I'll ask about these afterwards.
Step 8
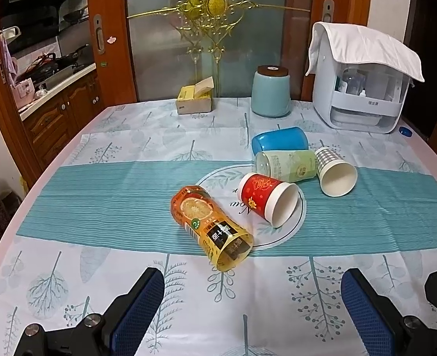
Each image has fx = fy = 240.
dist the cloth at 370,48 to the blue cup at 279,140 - 349 millimeters
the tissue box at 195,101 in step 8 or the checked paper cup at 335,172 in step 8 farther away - The tissue box
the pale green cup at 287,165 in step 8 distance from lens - 395 millimeters
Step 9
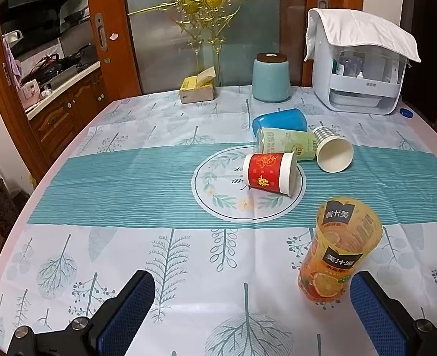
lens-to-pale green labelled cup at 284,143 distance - 411 millimeters
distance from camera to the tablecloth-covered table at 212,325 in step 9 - 242 millimeters
